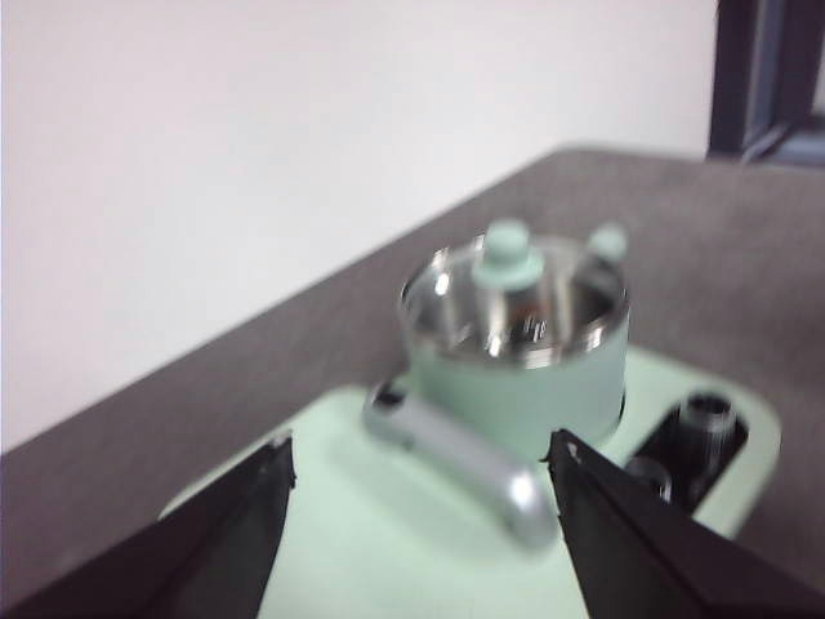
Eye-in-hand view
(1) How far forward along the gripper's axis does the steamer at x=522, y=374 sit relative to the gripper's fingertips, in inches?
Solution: 8.1 inches.
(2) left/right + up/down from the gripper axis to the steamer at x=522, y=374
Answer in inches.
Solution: Right by 2.3 inches; down by 3.4 inches.
